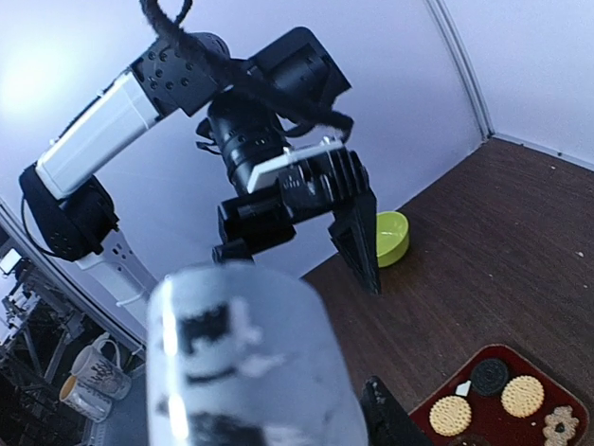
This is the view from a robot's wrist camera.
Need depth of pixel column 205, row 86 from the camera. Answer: roughly 8.6 inches
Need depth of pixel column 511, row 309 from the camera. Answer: roughly 13.6 inches
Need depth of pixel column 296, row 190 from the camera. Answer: roughly 6.3 inches
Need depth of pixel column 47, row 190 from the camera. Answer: roughly 11.0 inches
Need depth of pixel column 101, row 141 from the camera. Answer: roughly 10.0 inches
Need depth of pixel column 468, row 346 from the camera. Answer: roughly 13.8 inches
